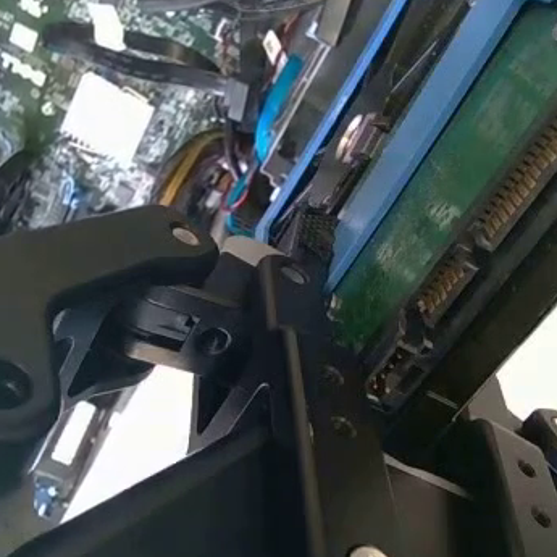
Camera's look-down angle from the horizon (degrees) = 58
